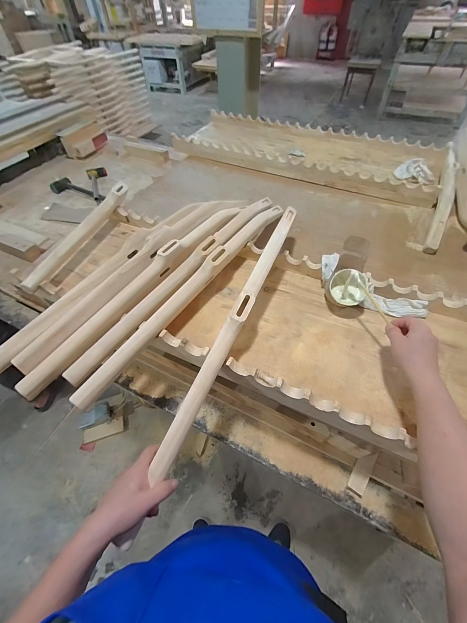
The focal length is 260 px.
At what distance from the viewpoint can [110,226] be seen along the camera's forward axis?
85.6 cm

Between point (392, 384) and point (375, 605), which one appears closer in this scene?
point (392, 384)

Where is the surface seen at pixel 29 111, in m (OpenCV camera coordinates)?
(-1.256, -1.235, 1.595)

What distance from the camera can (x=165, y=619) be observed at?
19.9 centimetres

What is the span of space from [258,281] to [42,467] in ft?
4.658

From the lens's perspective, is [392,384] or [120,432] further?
[120,432]

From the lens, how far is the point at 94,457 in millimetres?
1259

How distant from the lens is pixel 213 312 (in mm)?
613

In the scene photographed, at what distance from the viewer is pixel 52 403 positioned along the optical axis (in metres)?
1.392

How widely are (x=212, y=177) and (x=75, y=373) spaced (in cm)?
87.8

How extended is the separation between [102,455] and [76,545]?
113.7 cm

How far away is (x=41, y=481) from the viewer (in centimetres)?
119.3

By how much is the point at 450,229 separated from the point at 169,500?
1.483 meters

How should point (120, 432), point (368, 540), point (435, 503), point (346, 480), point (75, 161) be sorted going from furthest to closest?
1. point (75, 161)
2. point (120, 432)
3. point (368, 540)
4. point (346, 480)
5. point (435, 503)

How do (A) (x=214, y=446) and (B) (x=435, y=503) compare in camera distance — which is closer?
(B) (x=435, y=503)

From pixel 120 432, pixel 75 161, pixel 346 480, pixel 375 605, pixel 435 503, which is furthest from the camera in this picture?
pixel 75 161

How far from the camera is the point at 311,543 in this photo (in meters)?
1.082

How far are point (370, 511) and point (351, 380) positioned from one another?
11.27 inches

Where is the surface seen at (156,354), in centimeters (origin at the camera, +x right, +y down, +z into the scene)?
(-21.3, 11.9, 71.3)

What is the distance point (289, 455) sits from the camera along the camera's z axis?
23.51 inches

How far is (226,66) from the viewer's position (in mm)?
1695

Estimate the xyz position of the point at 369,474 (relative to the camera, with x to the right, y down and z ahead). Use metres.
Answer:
(0.292, 0.350, 0.556)

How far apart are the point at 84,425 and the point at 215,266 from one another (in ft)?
3.889
